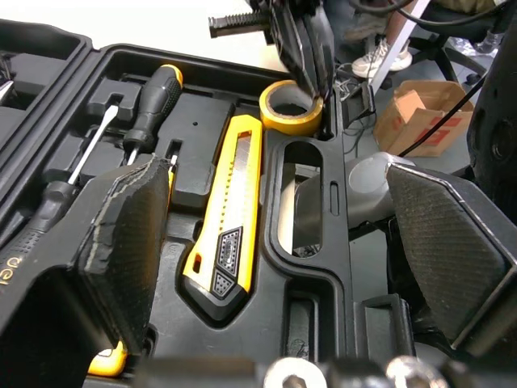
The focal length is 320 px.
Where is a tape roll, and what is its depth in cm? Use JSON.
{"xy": [283, 97], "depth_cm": 24.5}
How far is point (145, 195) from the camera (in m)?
0.076
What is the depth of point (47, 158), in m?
0.186
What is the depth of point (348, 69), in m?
1.397
